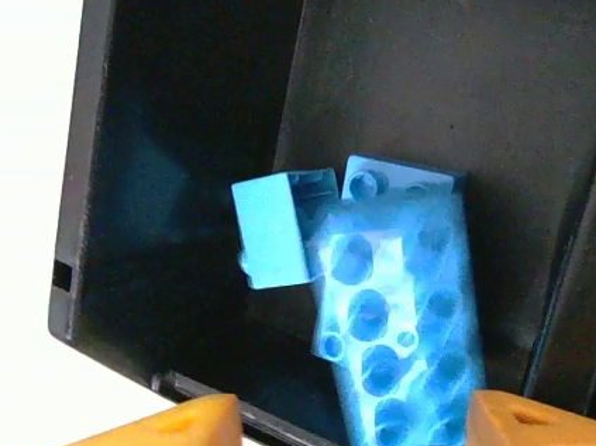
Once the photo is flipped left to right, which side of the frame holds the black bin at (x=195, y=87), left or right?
right
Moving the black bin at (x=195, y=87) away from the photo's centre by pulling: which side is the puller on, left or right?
left
